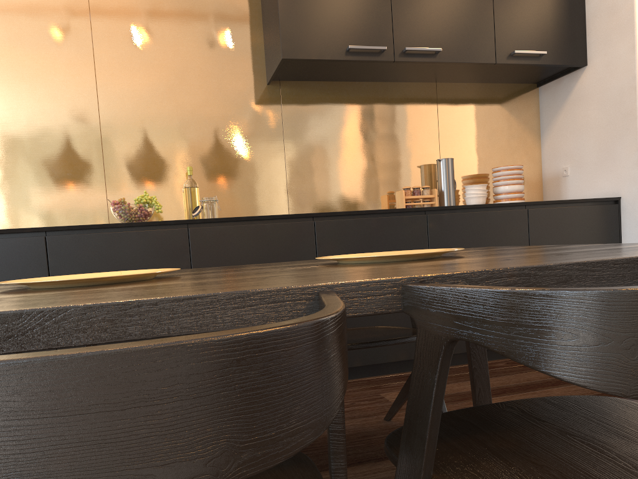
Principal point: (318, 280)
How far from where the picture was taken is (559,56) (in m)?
3.40

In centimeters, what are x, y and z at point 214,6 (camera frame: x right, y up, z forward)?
(-63, 164, 331)

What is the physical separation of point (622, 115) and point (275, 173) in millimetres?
2083

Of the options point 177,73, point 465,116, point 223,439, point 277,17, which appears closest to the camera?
point 223,439

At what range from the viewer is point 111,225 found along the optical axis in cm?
255

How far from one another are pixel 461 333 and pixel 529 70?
349 centimetres

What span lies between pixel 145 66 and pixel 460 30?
1.85 metres

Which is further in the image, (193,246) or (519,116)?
(519,116)

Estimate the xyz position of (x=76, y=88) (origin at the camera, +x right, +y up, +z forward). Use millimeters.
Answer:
(-1379, 1094, 3131)

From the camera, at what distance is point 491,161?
3.84 m

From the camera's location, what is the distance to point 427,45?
3.17 m

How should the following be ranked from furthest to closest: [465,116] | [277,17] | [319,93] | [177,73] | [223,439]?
[465,116], [319,93], [177,73], [277,17], [223,439]

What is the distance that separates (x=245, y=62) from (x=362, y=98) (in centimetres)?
78

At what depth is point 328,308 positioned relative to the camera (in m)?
0.50

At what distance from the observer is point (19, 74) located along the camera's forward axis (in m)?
3.05

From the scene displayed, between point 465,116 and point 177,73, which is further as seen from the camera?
point 465,116

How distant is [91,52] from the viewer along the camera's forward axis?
314cm

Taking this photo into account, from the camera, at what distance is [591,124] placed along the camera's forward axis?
346cm

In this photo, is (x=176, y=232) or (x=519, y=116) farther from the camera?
(x=519, y=116)

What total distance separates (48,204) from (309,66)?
1.69m

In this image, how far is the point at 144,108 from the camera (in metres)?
3.23

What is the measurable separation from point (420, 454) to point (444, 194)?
3.05 m

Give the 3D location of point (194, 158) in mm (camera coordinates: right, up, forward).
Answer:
(-752, 735, 3317)
